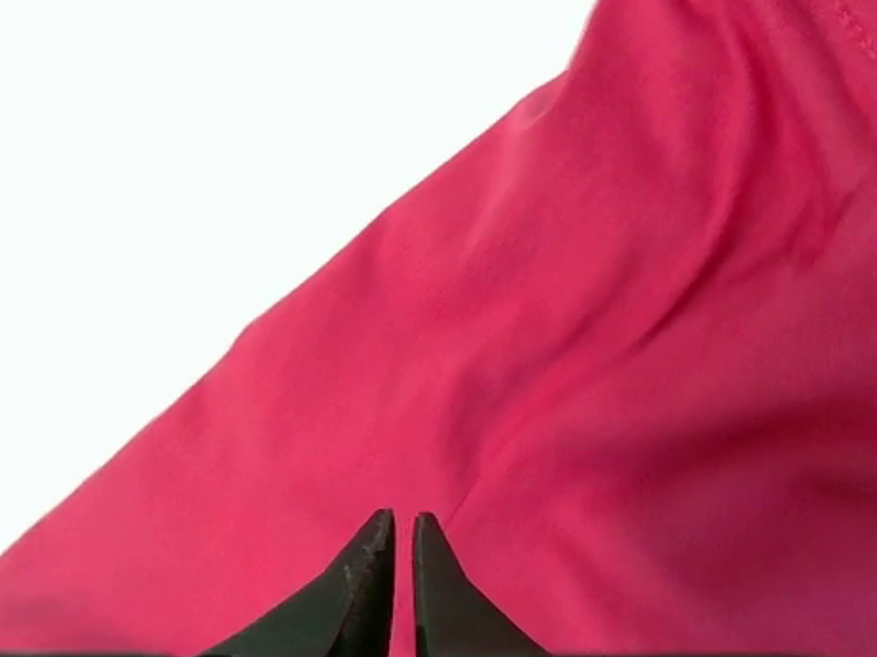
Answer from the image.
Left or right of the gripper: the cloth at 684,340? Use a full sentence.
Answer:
For alignment with the cloth at 684,340, the direction of travel is right.
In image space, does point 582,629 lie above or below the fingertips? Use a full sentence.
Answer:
Point 582,629 appears below the fingertips in the photo.
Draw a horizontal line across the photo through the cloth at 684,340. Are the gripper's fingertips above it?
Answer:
No.
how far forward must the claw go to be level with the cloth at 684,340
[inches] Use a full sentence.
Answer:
The forward offset of the cloth at 684,340 from the gripper's fingertips along the gripper's axis is 1.7 inches.
